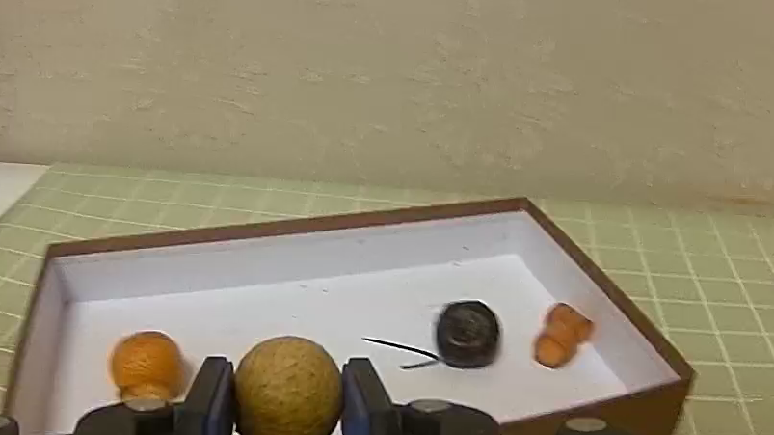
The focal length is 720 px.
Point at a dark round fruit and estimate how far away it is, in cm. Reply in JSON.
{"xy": [467, 335], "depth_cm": 38.8}
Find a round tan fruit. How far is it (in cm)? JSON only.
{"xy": [289, 397], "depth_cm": 13.4}
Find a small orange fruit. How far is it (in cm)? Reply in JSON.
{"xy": [561, 344], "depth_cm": 38.5}
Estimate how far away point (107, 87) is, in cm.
66.7
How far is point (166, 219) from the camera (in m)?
0.57
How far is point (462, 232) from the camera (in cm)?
49.3
